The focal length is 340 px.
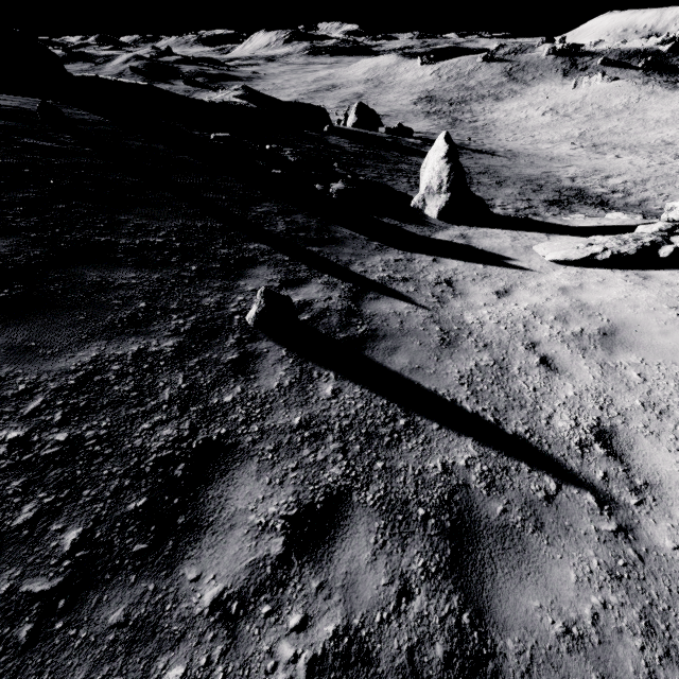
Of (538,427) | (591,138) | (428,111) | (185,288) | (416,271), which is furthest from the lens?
(428,111)

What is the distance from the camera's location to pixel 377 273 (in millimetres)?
7039

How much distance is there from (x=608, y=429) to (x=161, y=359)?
5.06 meters

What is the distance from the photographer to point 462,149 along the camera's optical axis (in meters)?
33.4

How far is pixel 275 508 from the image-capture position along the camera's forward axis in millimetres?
2617

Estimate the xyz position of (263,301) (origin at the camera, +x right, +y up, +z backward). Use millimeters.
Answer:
(-961, 477, -4301)

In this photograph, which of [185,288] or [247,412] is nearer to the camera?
[247,412]

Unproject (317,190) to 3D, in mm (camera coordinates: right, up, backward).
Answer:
(-761, 5214, -11875)

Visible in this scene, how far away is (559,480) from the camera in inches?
130

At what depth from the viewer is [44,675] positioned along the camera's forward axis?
66.9 inches

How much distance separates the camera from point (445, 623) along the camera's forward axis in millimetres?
2199

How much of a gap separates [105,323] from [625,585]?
544cm

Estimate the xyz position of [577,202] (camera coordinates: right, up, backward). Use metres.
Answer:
(14.39, 8.30, -20.52)

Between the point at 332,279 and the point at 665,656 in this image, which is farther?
the point at 332,279

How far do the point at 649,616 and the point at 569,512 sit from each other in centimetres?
76

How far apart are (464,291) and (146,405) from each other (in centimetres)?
584

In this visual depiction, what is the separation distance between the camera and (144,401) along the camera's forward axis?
125 inches

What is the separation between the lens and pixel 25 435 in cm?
264

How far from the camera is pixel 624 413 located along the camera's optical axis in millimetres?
4039

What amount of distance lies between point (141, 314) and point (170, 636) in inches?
132

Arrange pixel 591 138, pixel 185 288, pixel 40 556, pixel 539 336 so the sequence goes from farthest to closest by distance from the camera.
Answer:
pixel 591 138 → pixel 539 336 → pixel 185 288 → pixel 40 556

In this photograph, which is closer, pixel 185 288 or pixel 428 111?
pixel 185 288

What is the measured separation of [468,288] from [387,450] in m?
4.76
